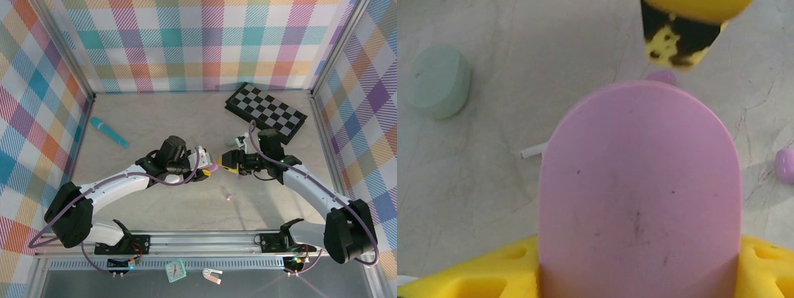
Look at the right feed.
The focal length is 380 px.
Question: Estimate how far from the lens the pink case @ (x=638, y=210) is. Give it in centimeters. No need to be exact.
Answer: 7

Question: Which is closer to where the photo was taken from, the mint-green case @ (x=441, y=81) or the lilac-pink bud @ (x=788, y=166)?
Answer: lilac-pink bud

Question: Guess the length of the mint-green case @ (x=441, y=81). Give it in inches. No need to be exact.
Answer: 2

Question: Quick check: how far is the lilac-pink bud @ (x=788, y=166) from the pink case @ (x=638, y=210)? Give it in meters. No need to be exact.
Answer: 0.19

